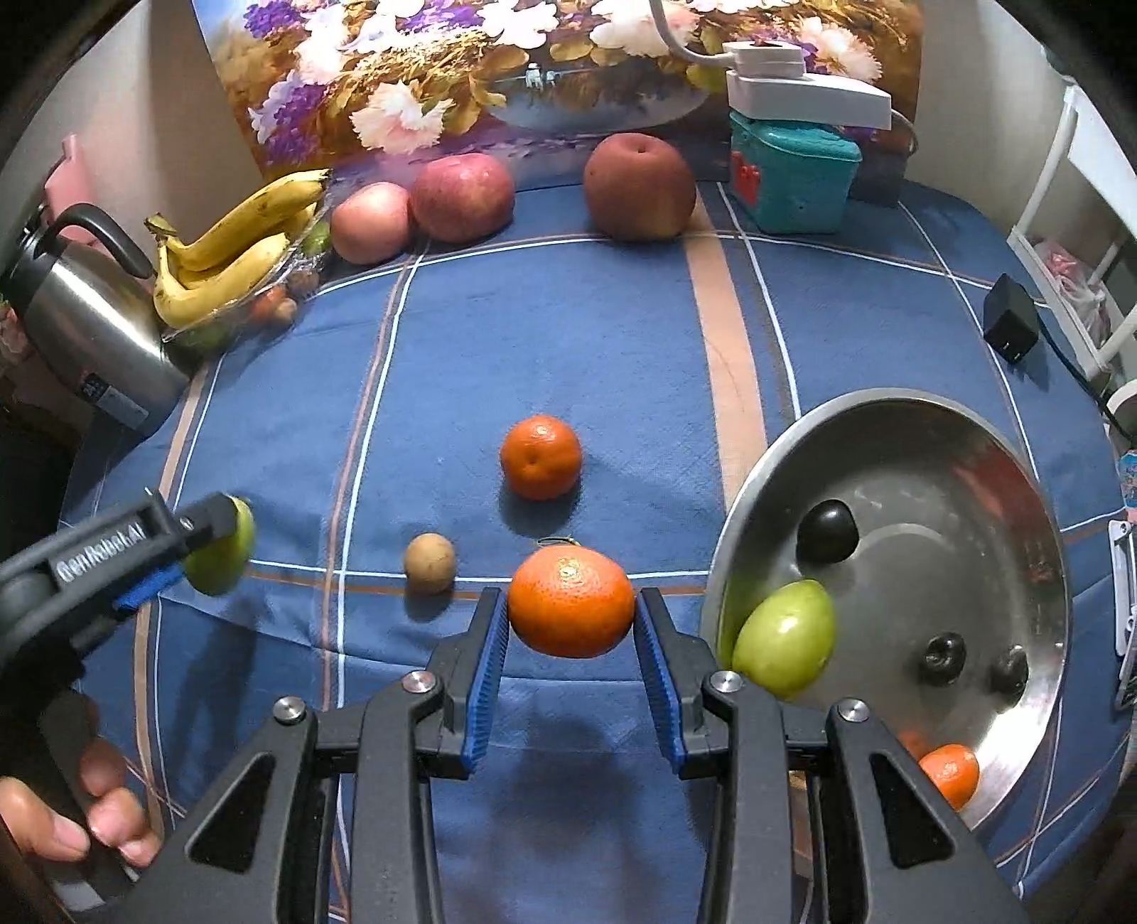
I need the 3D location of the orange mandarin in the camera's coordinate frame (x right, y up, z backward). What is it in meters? (0.001, -0.029, -0.108)
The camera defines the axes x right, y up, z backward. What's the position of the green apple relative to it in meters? (0.079, -0.054, -0.138)
